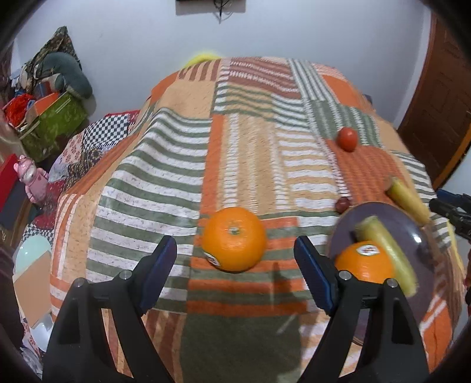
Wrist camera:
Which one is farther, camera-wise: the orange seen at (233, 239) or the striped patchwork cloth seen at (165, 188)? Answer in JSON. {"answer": "striped patchwork cloth"}
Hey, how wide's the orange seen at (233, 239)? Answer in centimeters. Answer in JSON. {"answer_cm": 6.1}
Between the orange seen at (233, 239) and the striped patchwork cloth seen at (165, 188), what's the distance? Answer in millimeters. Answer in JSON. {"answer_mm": 116}
